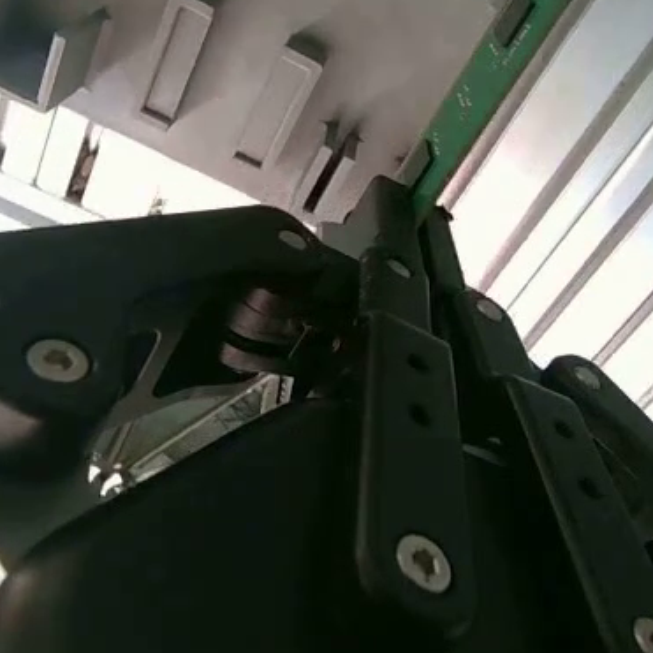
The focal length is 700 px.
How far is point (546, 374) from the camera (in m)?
0.124
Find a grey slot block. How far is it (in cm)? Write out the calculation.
Position in the image: (180, 36)
Endpoints: (152, 52), (194, 67)
Size in pixels = sqrt((194 - 152)^2 + (67 - 52)^2) = 45 px
True size: about 1.7 cm
Depth = focal length * true size / size in pixels = 700 * 1.7 / 45 = 26.4 cm
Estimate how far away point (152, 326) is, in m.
0.096
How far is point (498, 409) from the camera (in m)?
0.103
